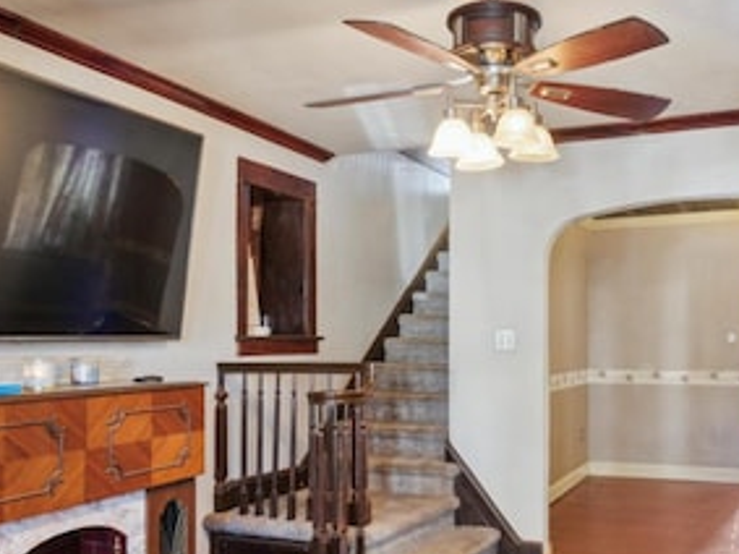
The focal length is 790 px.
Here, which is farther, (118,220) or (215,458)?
(215,458)

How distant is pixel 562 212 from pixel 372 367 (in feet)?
5.46

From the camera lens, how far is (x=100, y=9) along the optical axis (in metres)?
3.18

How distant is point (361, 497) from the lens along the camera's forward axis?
379 cm

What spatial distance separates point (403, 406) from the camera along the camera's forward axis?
5307 mm

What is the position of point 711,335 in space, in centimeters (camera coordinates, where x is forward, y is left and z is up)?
(694, -319, -55)

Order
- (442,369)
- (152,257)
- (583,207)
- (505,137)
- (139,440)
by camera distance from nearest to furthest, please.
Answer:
(505,137) < (139,440) < (152,257) < (583,207) < (442,369)

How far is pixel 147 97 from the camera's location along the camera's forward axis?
3992mm

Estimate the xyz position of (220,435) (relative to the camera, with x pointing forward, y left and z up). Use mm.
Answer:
(4351, 771, -856)

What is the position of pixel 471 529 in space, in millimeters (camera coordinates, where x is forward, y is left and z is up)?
(4536, -613, -1488)

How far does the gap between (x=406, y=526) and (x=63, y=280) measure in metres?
2.07

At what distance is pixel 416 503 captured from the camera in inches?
178

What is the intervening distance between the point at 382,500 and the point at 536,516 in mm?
910

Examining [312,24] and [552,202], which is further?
[552,202]

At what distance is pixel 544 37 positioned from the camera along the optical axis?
3.16m

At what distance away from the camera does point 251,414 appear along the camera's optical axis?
15.2 ft

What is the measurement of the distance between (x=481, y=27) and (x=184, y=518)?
2.35 m

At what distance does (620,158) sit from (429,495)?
228cm

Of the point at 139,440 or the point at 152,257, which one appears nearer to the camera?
the point at 139,440

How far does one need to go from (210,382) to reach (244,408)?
0.74 feet

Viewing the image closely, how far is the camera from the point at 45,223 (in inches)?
129

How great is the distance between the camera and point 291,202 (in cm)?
514

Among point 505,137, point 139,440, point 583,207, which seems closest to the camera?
point 505,137
